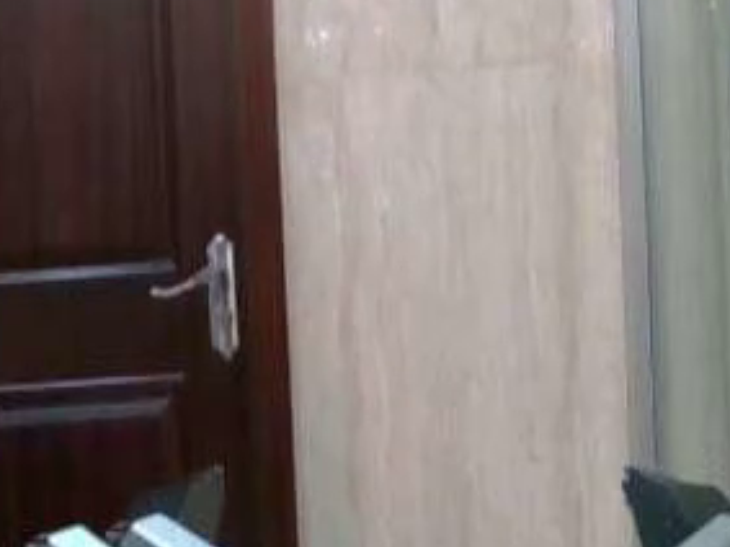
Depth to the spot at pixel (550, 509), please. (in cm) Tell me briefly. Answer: Close to 131 centimeters.
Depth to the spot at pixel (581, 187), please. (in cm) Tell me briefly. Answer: Close to 128 centimeters.
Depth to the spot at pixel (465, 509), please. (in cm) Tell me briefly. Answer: Close to 130 centimeters.
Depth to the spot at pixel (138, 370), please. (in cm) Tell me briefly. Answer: Close to 138 centimeters.
